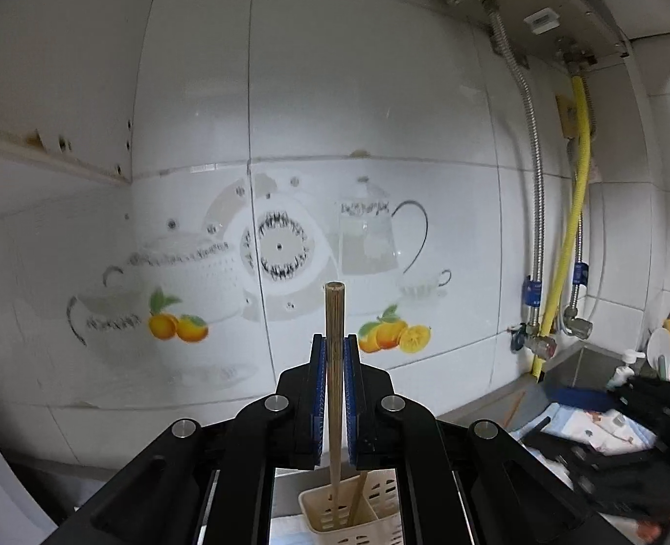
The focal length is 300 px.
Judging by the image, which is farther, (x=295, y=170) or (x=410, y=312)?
(x=410, y=312)

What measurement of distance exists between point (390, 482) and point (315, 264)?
10.54 inches

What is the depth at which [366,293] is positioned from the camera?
0.33 meters

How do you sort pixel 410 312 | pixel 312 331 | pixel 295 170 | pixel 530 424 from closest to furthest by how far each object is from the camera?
pixel 295 170 → pixel 312 331 → pixel 410 312 → pixel 530 424

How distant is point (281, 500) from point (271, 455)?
14.23 inches

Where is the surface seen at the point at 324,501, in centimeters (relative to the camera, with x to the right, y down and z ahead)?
(-1.2, 24.7, 25.7)

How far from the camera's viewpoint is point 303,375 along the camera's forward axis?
9.2 centimetres

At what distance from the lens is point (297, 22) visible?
10.00 inches

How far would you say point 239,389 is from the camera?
30.3cm

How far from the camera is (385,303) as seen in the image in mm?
338

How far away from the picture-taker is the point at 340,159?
0.30m

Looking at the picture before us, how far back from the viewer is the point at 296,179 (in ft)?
0.94

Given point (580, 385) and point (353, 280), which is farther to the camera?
point (580, 385)

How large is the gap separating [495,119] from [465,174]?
0.382ft

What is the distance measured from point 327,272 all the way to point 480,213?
0.22 meters

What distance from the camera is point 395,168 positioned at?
1.036 ft

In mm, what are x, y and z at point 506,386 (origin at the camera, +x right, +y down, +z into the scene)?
(296, 198, 436)

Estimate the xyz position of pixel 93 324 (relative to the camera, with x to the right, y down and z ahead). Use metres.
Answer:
(-0.257, 0.057, 0.242)

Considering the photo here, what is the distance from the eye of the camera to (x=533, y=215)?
1.302 ft

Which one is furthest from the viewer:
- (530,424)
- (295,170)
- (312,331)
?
(530,424)

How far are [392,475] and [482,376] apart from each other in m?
0.22

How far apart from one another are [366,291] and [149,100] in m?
0.31

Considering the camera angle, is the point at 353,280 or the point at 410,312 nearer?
the point at 353,280
